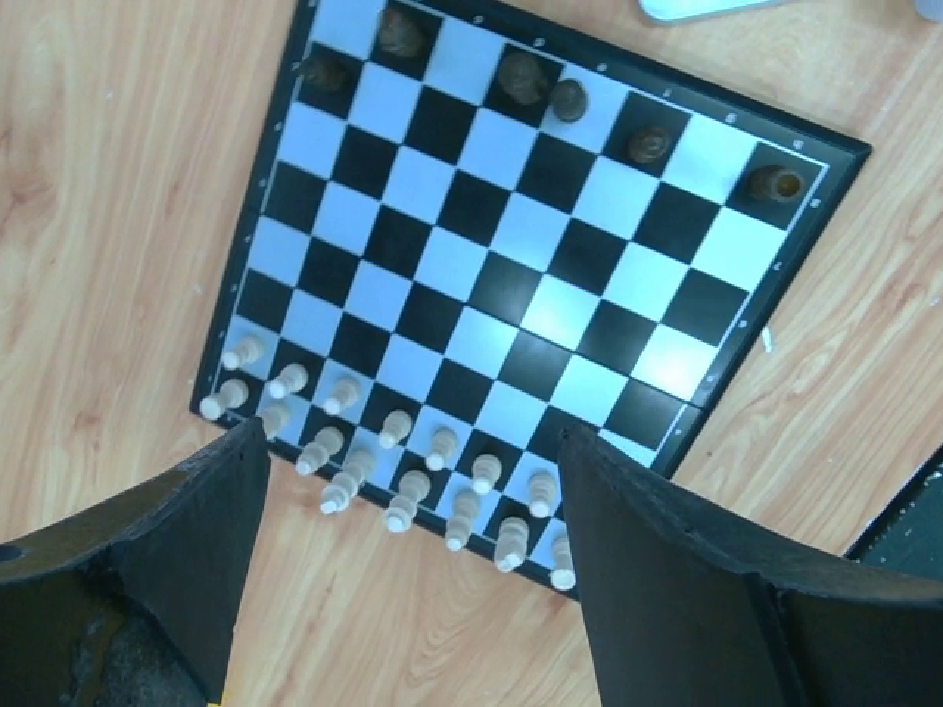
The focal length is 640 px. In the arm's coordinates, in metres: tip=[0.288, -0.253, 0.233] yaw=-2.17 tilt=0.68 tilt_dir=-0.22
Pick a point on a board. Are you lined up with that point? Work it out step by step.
Board: at (522, 282)
Spot straight below the gripper: (522, 296)
Error right in the picture ≈ 0.000 m
Error up in the picture ≈ 0.007 m
Picture right, in the arm's axes = (cos(yaw), sin(yaw)) = (cos(-2.17), sin(-2.17)) = (-0.564, -0.826)
Picture up, in the arm's axes = (-sin(yaw), cos(yaw)) = (0.826, -0.564)
Move = error right × picture right + error up × picture up = 0.000 × (-0.564, -0.826) + 0.007 × (0.826, -0.564) = (0.006, -0.004) m
Goal = tip + move = (0.288, -0.253) + (0.006, -0.004) = (0.294, -0.257) m
Length of the move = √(0.006² + (-0.004)²) = 0.007 m
Lined up (within 0.02 m)? 0.007 < 0.02, so yes
